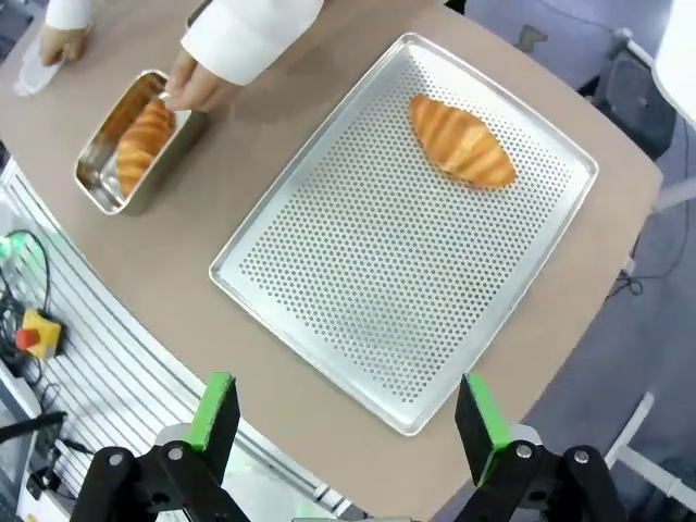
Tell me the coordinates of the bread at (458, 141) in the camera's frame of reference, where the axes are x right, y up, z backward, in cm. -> 11.7, 13.6, -39.7
